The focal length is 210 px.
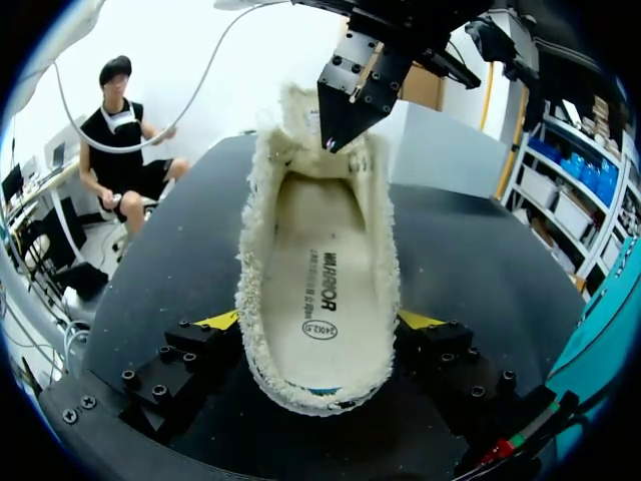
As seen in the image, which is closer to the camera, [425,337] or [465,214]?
[425,337]

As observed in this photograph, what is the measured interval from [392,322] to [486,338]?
0.11m

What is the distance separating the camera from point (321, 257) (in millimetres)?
138

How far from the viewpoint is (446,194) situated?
336 mm

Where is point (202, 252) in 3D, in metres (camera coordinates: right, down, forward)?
(-0.103, 0.013, 0.166)

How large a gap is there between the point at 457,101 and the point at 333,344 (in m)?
1.76

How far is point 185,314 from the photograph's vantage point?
11.6cm

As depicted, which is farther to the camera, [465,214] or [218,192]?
[465,214]

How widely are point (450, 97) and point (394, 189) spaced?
155.5 centimetres

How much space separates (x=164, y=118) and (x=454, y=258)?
184.8 cm

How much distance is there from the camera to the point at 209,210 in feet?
0.72

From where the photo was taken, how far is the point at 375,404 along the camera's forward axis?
0.284 ft

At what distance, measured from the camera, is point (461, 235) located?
0.23 m

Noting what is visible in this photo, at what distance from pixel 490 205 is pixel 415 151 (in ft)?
0.75

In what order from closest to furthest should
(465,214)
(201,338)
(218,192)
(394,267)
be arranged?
(201,338) < (394,267) < (218,192) < (465,214)

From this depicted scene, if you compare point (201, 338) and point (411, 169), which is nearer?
point (201, 338)

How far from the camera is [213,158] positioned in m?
0.38

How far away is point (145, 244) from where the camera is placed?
6.43 inches

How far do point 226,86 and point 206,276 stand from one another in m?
1.51

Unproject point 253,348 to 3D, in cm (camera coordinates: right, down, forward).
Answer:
(-2.7, 4.5, 7.5)

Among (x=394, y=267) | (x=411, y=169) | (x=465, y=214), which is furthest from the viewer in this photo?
(x=411, y=169)

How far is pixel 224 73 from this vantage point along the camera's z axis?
101.4cm

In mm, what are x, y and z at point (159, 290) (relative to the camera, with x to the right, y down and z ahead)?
(-125, 41, 127)
